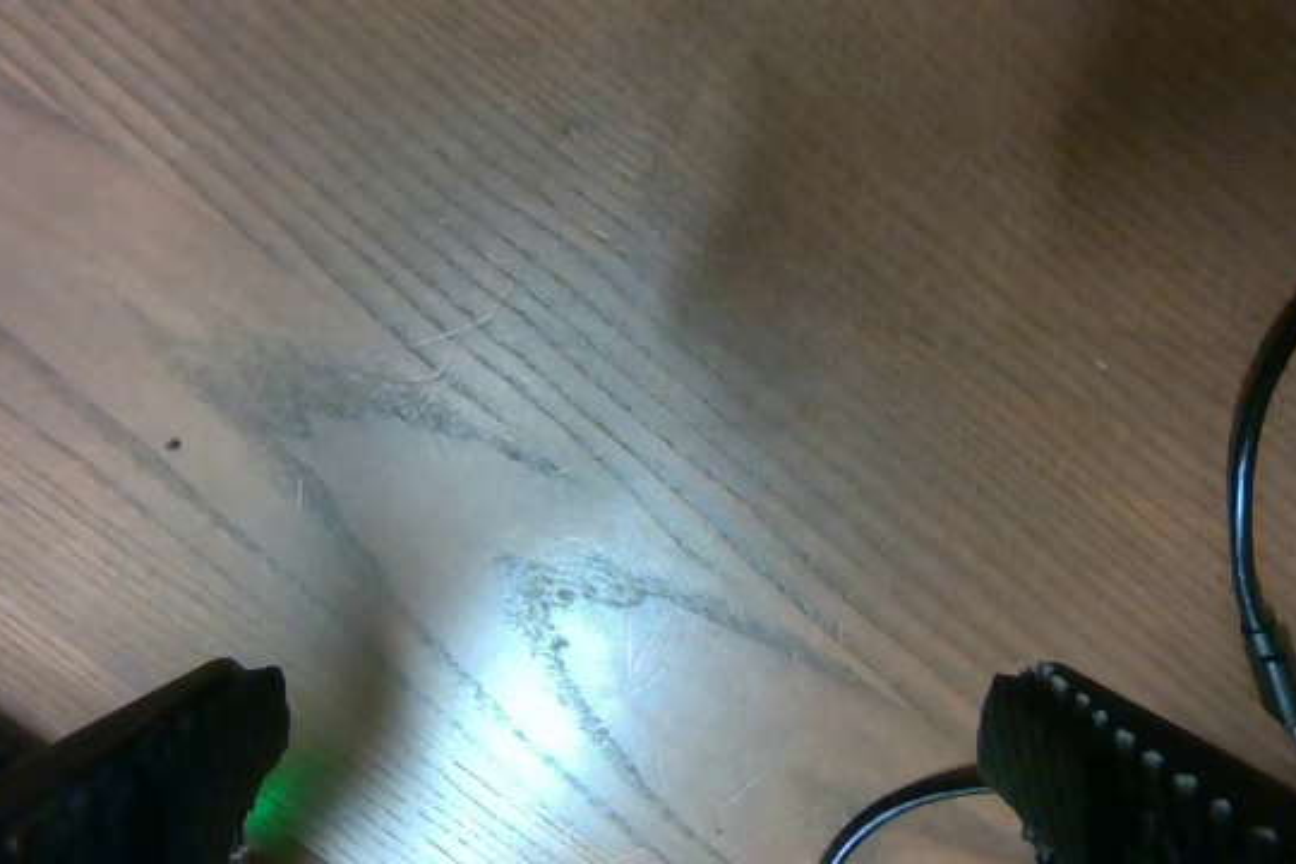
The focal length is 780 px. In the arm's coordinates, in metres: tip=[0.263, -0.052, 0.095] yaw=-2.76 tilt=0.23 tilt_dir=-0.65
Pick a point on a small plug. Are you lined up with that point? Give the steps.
Small plug: pixel (1268, 646)
Where the gripper would land: (682, 457)
Gap right in the picture ~ 0.144 m
Gap up in the picture ~ -0.041 m
Picture right, in the arm's axes = (cos(yaw), sin(yaw)) = (cos(-2.76), sin(-2.76)) = (-0.928, -0.372)
Picture up, in the arm's axes = (-sin(yaw), cos(yaw)) = (0.372, -0.928)
Move = gap right * picture right + gap up * picture up = 0.144 * (-0.928, -0.372) + (-0.041) * (0.372, -0.928) = (-0.149, -0.016) m
Goal = tip + move = (0.263, -0.052) + (-0.149, -0.016) = (0.114, -0.068) m
Distance to move = sqrt((-0.149)**2 + (-0.016)**2) = 0.150 m
Lined up (within 0.02 m)? 0.150 >= 0.02, so no
